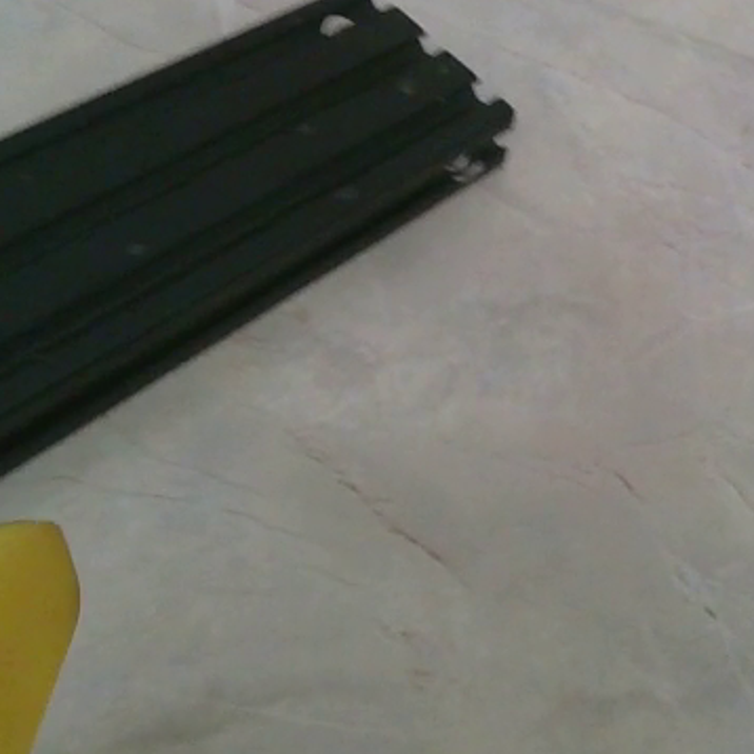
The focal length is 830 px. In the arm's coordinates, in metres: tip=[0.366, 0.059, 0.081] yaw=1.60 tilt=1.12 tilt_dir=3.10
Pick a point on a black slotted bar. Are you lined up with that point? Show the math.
Black slotted bar: at (133, 255)
Where the gripper would land if it went straight down: (433, 681)
Gap right in the picture ≈ -0.062 m
Gap up in the picture ≈ 0.069 m
Picture right, in the arm's axes = (cos(yaw), sin(yaw)) = (cos(1.60), sin(1.60)) = (-0.029, 1.000)
Picture up, in the arm's axes = (-sin(yaw), cos(yaw)) = (-1.000, -0.029)
Move = gap right × picture right + gap up × picture up = -0.062 × (-0.029, 1.000) + 0.069 × (-1.000, -0.029) = (-0.067, -0.064) m
New position = tip + move = (0.366, 0.059) + (-0.067, -0.064) = (0.299, -0.005) m
Distance to move = √((-0.067)² + (-0.064)²) = 0.093 m
Lined up (within 0.02 m)? 0.093 ≥ 0.02, so no
